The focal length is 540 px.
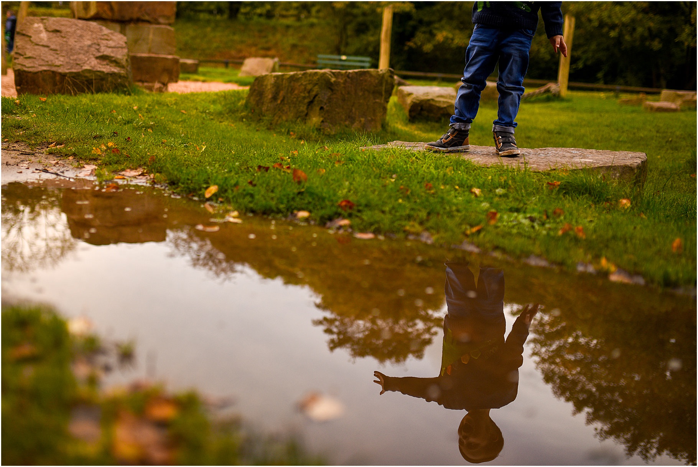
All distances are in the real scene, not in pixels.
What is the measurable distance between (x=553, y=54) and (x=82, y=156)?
26.8m

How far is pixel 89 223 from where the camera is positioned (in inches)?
113

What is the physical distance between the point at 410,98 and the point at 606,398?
8.57 meters

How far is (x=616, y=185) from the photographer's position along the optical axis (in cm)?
399

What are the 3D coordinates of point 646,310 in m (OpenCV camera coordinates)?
(1.27, 0.33, 2.29)

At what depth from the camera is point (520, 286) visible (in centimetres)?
246

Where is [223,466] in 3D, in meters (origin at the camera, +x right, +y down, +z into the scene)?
(-0.31, 0.57, 1.31)

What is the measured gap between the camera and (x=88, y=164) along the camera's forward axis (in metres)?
4.21

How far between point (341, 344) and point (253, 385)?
1.31 ft

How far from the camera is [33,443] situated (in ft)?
4.28

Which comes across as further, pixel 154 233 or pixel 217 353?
pixel 154 233

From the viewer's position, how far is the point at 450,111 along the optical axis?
32.5ft

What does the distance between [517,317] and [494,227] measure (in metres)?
0.97

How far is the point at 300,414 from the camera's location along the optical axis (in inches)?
59.8

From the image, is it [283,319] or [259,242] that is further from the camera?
[259,242]

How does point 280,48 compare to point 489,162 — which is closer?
point 489,162

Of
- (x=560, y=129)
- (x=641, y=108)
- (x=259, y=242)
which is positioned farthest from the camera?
(x=641, y=108)

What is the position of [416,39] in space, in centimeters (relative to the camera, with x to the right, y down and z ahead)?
(320, -922, 2548)

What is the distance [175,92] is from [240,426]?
7910 mm

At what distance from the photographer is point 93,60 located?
7605 mm

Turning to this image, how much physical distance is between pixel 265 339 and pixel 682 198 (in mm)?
3972

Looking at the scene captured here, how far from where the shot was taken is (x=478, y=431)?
1.59m

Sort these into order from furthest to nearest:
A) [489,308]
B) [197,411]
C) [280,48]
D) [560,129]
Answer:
[280,48] → [560,129] → [489,308] → [197,411]
